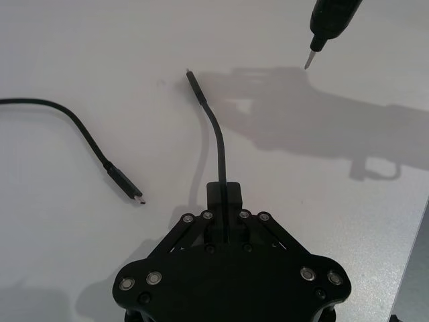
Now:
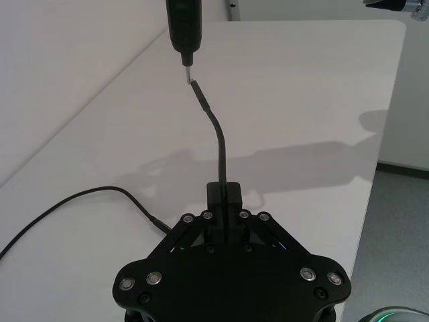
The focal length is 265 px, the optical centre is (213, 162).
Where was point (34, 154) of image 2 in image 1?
out of view
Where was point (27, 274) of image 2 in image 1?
out of view
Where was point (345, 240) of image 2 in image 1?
[390, 256]
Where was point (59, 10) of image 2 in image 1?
out of view
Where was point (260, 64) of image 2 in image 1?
out of view
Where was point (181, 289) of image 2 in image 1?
on the gripper
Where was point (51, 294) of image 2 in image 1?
out of view
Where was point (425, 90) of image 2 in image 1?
out of view
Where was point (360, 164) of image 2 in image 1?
[421, 154]
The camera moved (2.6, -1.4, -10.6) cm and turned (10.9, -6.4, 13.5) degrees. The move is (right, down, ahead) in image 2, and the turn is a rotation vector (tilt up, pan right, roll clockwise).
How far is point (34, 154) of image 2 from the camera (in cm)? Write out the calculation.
In image 1: out of view, so can't triangulate
Estimated depth ≈ 45.7 cm
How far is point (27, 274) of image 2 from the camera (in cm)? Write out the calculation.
In image 1: out of view, so can't triangulate
Estimated depth ≈ 29.6 cm
